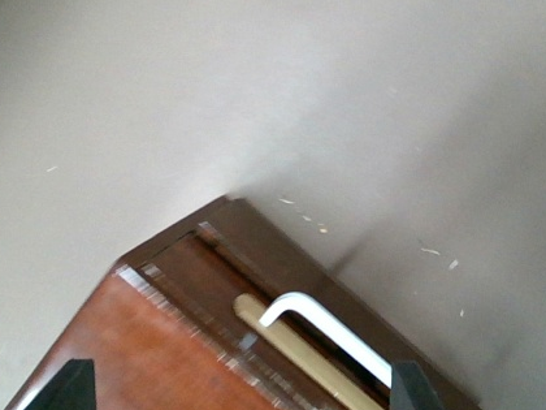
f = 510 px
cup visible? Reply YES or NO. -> NO
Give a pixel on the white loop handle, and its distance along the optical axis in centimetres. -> column 330, row 331, 32.9 centimeters
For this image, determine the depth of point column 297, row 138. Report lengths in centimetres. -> 46.8
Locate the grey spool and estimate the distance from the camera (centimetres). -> not in this picture
